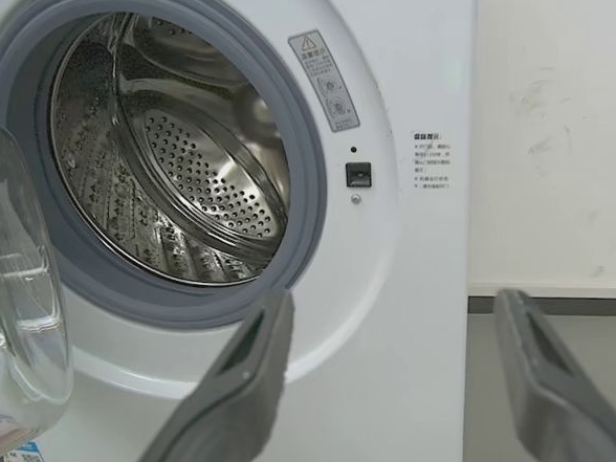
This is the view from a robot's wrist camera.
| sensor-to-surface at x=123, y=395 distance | 615 millimeters. |
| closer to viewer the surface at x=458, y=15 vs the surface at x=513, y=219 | The surface at x=458, y=15. |
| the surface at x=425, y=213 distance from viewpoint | 441 millimeters. |
